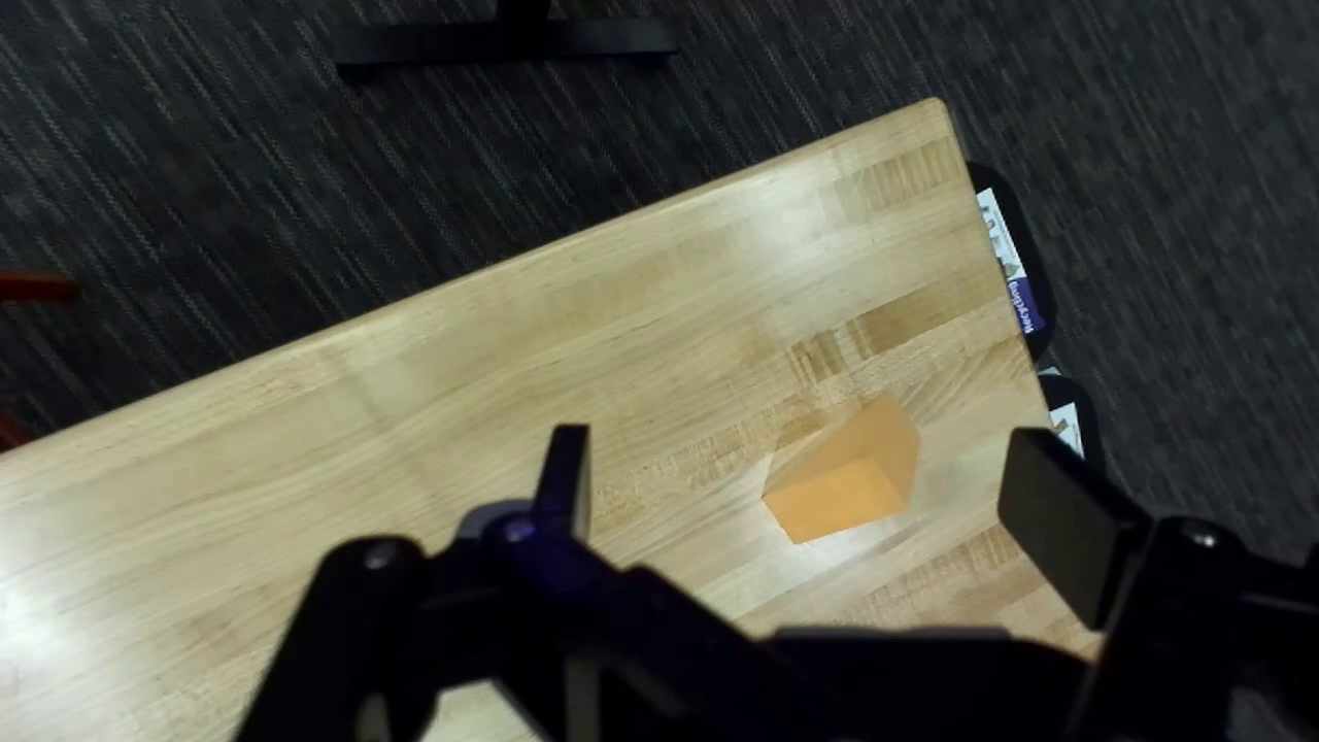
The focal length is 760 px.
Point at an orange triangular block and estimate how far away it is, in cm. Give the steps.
Position in the image: (845, 487)
Edge pixels: (788, 534), (917, 431)
Span in the image = √((917 - 788)² + (534 - 431)²) = 165 px
True span ≈ 10.0 cm
Depth = focal length × true span / span in the image = 760 × 10.0 / 165 = 46.1 cm
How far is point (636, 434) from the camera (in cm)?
43.3
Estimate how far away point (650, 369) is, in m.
0.435
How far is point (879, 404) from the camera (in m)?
0.462
